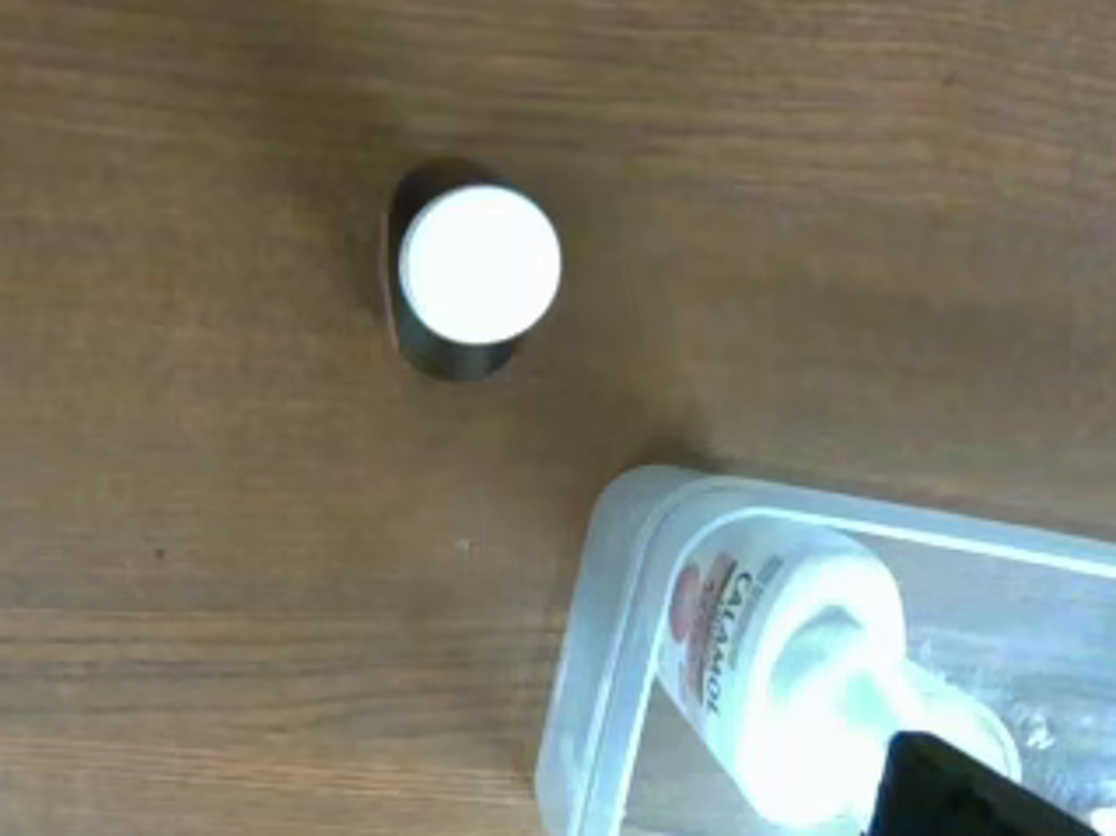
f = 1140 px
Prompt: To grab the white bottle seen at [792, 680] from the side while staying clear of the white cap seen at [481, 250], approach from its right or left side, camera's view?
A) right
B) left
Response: A)

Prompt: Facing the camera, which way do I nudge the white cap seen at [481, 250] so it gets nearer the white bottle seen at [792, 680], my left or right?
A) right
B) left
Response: B)

